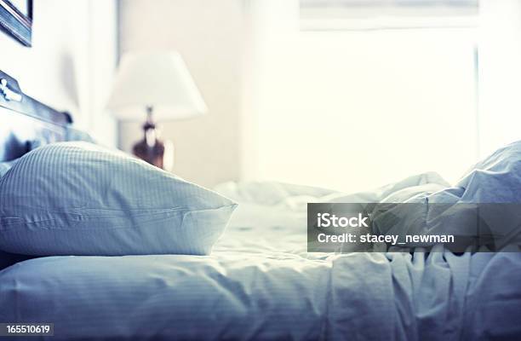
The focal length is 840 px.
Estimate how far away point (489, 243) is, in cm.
199.5
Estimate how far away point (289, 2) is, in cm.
397.1
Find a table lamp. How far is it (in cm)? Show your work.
Position in the image: (154, 99)
Edges: (151, 53), (159, 167)
Size in the image = sqrt((159 - 151)**2 + (167 - 53)**2) = 114 px
Actual size ~ 46.0 cm
Depth = focal length * actual size / size in the image = 840 * 46.0 / 114 = 338.9 cm
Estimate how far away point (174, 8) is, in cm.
402.1
